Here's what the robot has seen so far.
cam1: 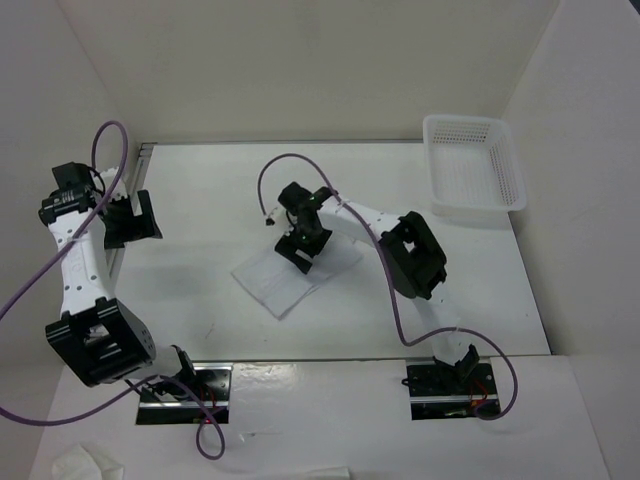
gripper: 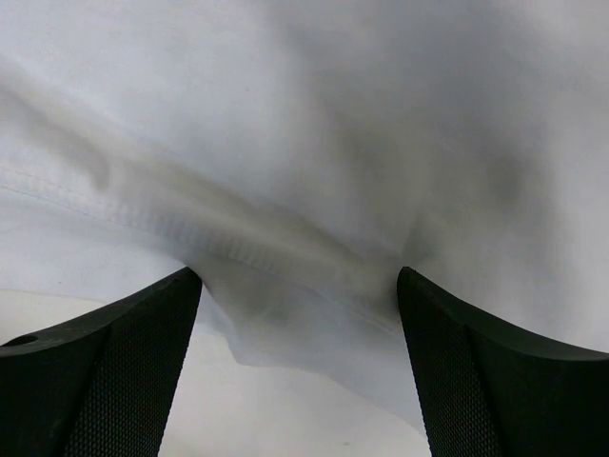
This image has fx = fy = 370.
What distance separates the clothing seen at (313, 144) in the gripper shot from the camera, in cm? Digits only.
12.4
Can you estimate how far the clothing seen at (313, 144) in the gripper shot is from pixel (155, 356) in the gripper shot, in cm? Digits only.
8.1
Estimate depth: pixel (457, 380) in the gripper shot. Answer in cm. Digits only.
8.7
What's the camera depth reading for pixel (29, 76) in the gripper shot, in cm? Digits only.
11.6
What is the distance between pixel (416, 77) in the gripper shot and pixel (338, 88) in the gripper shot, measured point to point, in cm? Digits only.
2.3
